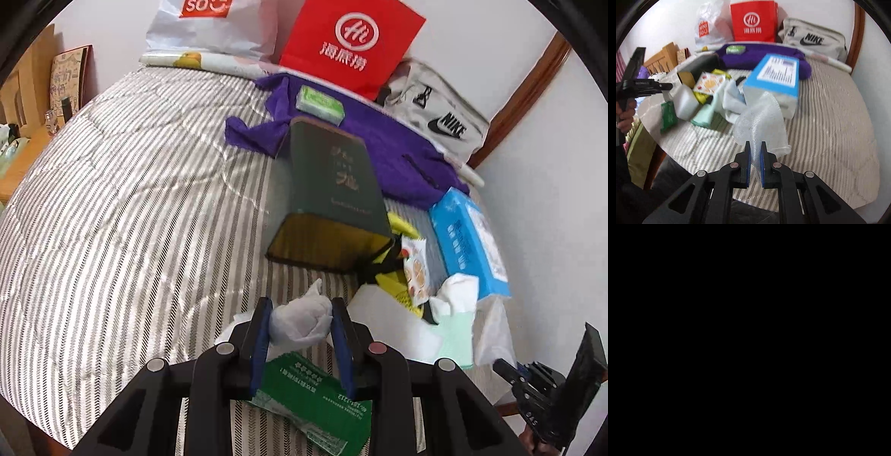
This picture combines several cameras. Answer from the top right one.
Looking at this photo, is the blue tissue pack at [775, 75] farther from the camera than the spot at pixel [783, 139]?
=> Yes
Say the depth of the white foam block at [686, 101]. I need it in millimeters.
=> 173 millimeters or so.
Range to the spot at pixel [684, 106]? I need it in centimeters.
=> It's about 17.2 centimeters away.
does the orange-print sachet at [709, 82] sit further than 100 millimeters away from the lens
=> Yes
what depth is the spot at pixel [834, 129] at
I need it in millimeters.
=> Around 170 millimeters.
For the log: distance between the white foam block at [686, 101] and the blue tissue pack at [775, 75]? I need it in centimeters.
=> roughly 17.5 centimeters
